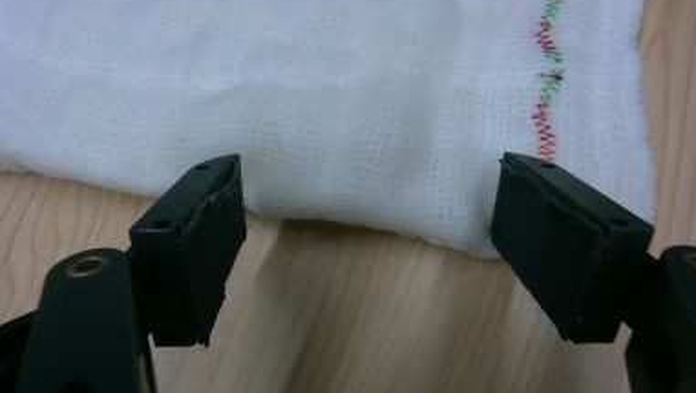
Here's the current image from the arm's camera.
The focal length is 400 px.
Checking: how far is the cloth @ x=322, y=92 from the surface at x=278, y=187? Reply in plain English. ~2.7 cm
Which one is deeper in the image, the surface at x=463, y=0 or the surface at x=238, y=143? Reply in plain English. The surface at x=463, y=0 is further away.
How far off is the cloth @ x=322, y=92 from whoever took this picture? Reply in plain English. 10.3 cm or so.
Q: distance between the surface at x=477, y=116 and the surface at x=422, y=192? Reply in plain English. I get 2.5 cm.
